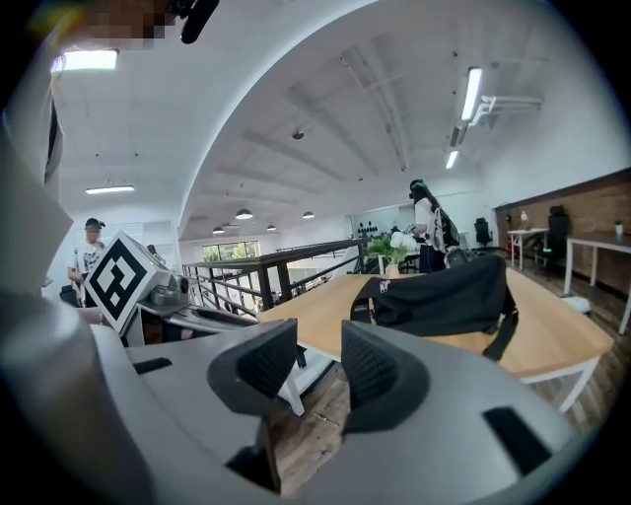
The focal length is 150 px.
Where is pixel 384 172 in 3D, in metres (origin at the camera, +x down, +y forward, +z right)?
(-3.207, 5.535, 2.790)

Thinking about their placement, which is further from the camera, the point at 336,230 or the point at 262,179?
the point at 336,230

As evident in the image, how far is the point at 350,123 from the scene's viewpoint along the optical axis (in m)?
2.837

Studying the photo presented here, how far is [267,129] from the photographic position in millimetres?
2733

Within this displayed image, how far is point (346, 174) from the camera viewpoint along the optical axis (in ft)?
18.321

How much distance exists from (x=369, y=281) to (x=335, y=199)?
698.1 centimetres

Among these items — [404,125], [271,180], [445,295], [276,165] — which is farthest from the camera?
[271,180]

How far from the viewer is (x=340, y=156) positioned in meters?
4.305

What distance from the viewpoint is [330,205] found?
22.812ft

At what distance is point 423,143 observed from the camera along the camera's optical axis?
327.6cm

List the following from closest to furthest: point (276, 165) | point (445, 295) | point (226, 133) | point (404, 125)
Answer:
1. point (445, 295)
2. point (226, 133)
3. point (404, 125)
4. point (276, 165)

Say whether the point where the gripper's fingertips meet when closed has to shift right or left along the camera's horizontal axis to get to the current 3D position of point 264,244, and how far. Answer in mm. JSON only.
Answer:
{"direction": "left", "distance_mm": 2390}

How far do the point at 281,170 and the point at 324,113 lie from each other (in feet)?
8.255

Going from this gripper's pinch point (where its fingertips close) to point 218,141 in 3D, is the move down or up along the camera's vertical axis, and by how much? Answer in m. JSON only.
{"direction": "up", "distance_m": 1.080}

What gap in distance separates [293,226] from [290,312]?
648.9 centimetres

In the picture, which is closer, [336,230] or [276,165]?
[276,165]

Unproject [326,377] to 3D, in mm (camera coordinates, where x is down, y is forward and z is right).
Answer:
(1020, 960, 74)

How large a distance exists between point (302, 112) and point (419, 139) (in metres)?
3.268

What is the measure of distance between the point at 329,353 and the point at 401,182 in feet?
21.691

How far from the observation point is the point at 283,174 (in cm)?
484.3

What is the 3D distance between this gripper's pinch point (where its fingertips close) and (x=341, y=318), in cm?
47.7

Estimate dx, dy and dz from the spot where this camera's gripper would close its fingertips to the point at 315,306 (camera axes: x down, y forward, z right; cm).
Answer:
(21.8, 56.4, 0.0)

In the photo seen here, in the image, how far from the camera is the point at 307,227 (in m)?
6.848

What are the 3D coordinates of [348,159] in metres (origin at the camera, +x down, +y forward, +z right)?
(-2.994, 4.499, 1.042)

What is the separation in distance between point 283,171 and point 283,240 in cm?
308.5

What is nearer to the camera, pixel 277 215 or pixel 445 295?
pixel 445 295

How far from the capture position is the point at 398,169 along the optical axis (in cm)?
518.1
